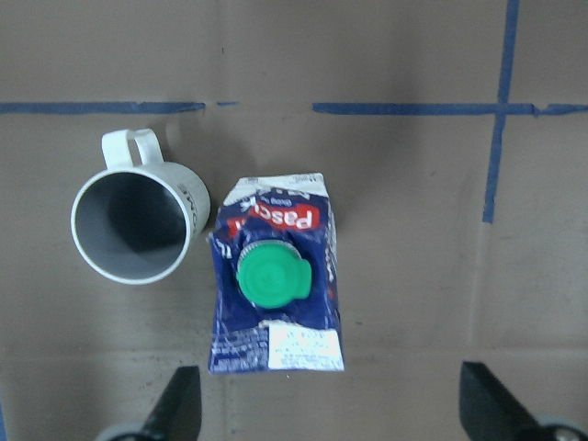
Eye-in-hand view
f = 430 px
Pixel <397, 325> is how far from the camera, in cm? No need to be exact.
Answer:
42
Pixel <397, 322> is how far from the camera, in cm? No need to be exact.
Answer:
42
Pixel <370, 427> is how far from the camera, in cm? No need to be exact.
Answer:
45
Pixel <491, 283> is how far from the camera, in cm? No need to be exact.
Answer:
41
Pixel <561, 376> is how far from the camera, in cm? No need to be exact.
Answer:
44
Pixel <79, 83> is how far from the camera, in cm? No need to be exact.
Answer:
36
